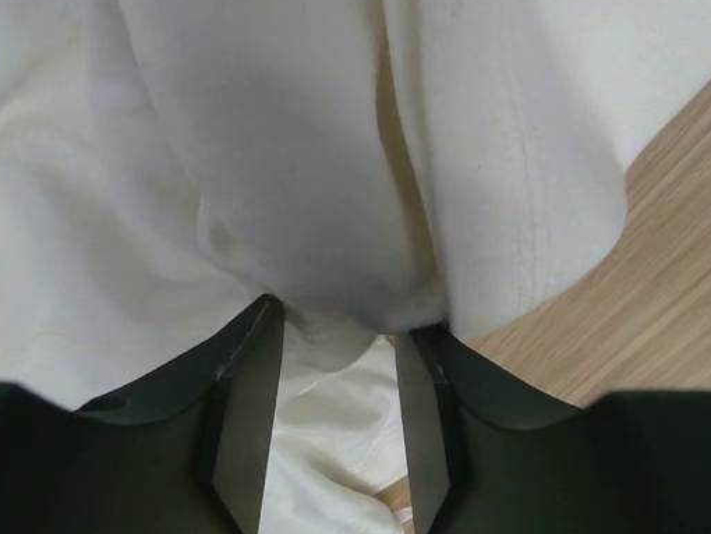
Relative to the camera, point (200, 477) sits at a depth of 71 mm.
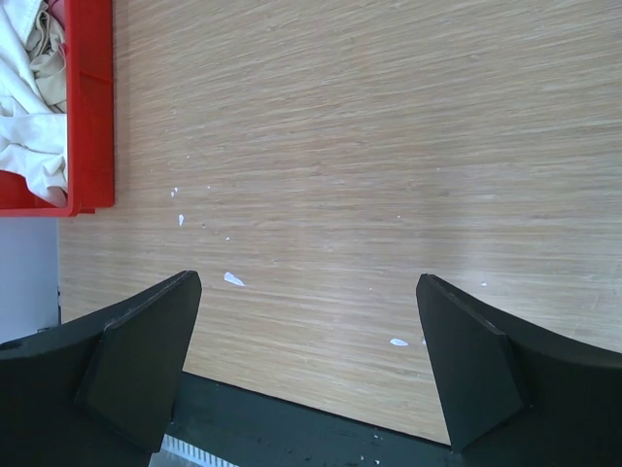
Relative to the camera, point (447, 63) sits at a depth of 357 mm.
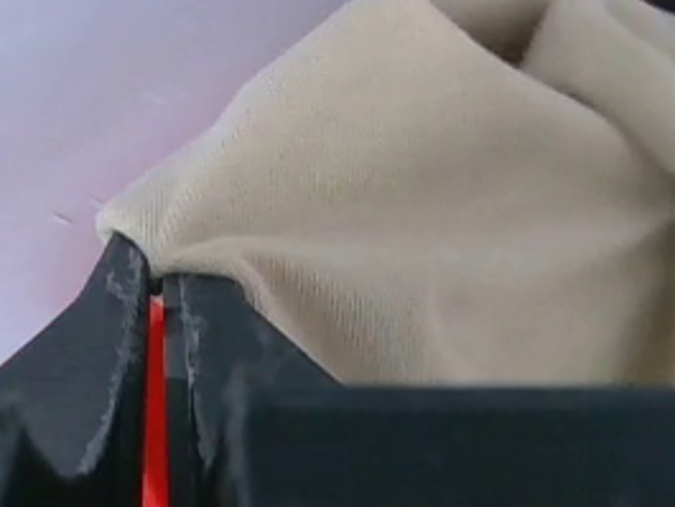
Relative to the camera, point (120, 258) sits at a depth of 127 mm.
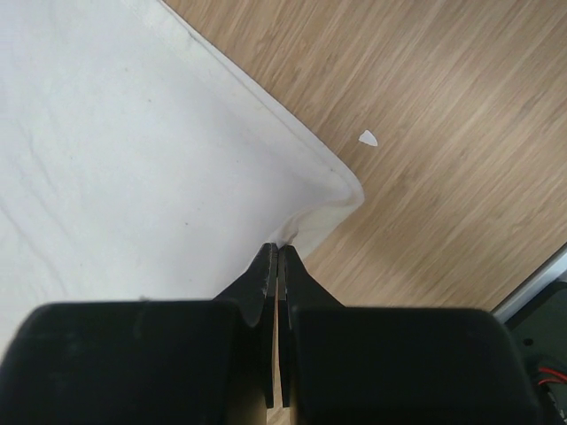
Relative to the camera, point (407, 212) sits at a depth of 258 mm.
